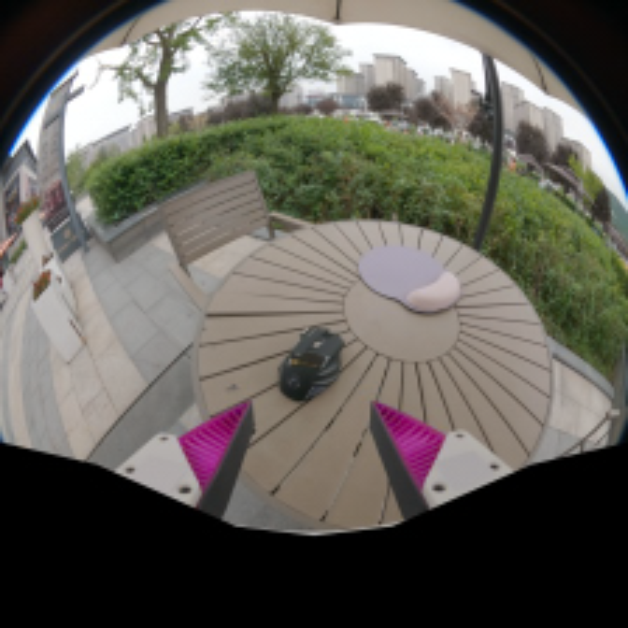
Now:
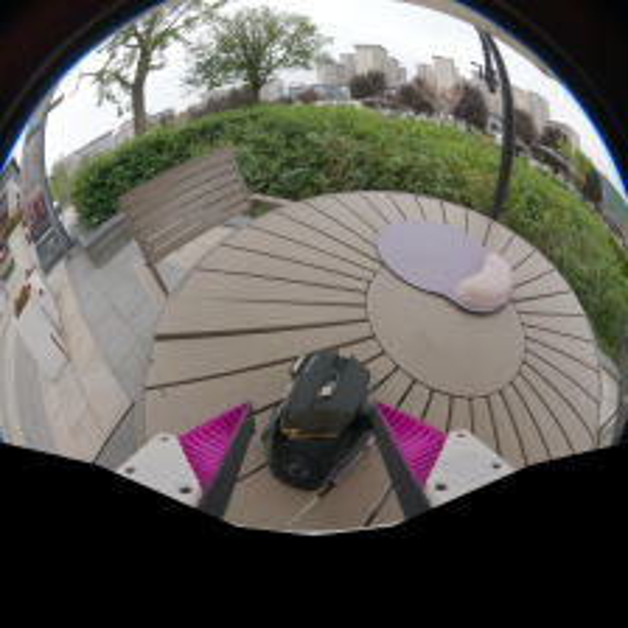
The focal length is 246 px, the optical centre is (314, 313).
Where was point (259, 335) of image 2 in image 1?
[277, 316]
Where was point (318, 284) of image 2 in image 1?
[315, 289]
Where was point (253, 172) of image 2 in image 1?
[271, 184]
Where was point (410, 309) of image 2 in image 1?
[372, 307]
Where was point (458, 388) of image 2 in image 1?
[395, 354]
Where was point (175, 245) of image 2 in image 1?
[205, 250]
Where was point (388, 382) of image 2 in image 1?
[349, 346]
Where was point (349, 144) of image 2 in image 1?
[359, 164]
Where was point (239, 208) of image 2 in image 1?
[259, 223]
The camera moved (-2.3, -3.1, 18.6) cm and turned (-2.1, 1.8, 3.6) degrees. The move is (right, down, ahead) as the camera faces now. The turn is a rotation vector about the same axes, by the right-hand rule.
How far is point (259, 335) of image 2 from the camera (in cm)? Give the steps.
In image 1: (277, 316)
Lens distortion: small
Without the rotation = (277, 316) rotated by (2.1, -1.8, -3.6) degrees = (269, 310)
Parallax in y = 310 - 335 = -25 px
Pixels from centre = 310 - 313 = -3 px
Depth = (focal length × move down - pixels from centre × move ahead) / parallax = (246 × (-3.1) - (-3) × 18.6) / (-25) = (-762.6 - (-55.8)) / (-25) = -706.8 / (-25) = 28.3 cm
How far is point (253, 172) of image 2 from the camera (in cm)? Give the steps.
In image 1: (271, 184)
Lens distortion: too large to triangulate
Depth ≈ 197.6 cm
